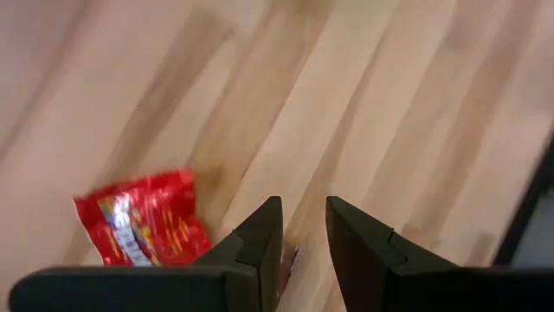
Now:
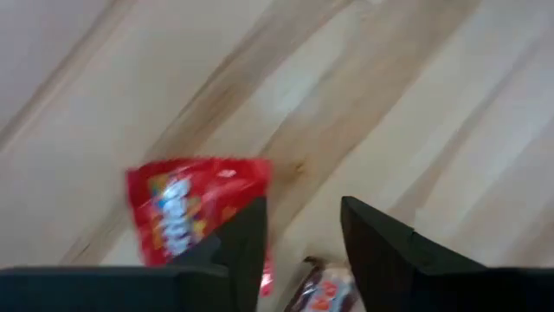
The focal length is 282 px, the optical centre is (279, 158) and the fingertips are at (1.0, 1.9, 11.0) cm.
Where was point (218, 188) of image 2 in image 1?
[153, 198]
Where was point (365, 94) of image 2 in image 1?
[260, 100]
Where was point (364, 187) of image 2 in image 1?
[280, 176]
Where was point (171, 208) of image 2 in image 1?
[120, 220]
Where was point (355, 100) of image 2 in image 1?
[253, 107]
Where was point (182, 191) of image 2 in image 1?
[125, 204]
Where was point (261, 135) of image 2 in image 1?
[185, 148]
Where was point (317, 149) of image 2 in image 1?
[231, 152]
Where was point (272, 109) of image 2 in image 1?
[189, 126]
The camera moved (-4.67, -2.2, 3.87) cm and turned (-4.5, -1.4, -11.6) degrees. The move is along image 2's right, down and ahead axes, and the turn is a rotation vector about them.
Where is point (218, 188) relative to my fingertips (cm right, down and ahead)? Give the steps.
Match in image 1: (153, 198)
Lens distortion: small
With the camera's turn undone = (153, 198) rotated by (4.5, 1.4, 11.6) degrees = (159, 150)
Parallax in x = 159 - 218 = -59 px
Pixels from centre = 159 - 279 = -120 px
Depth = (focal length · move right - pixels from centre · move ahead) / parallax = (282 · (-4.67) - (-120) · 3.87) / (-59) = (-1316.94 - (-464.4)) / (-59) = -852.54 / (-59) = 14.4 cm
Right of the camera = (x - centre x) · depth / focal length = (218 - 279) · 14.4 / 282 = -3.1 cm
Down from the camera = (y - centre y) · depth / focal length = (188 - 158) · 14.4 / 282 = 1.5 cm
From the fingertips = (right, down, depth) - fingertips = (-3.1, 1.5, 14.4) - (1.0, 1.9, 11.0) = (-4.1, -0.4, 3.4) cm
Between the fingers? no
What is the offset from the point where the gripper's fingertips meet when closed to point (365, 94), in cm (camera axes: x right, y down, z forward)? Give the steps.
Match in image 1: (260, 100)
Lens distortion: small
With the camera's turn undone = (260, 100) rotated by (4.5, 1.4, 11.6) degrees = (281, 75)
Parallax in x = 281 - 365 = -84 px
Pixels from centre = 281 - 279 = 2 px
Depth = (focal length · move right - pixels from centre · move ahead) / parallax = (282 · (-4.67) - 2 · 3.87) / (-84) = (-1316.94 - 7.74) / (-84) = -1324.68 / (-84) = 15.8 cm
Right of the camera = (x - centre x) · depth / focal length = (365 - 279) · 15.8 / 282 = 4.8 cm
Down from the camera = (y - centre y) · depth / focal length = (94 - 158) · 15.8 / 282 = -3.6 cm
From the fingertips = (right, down, depth) - fingertips = (4.8, -3.6, 15.8) - (1.0, 1.9, 11.0) = (3.8, -5.5, 4.8) cm
Between the fingers? no
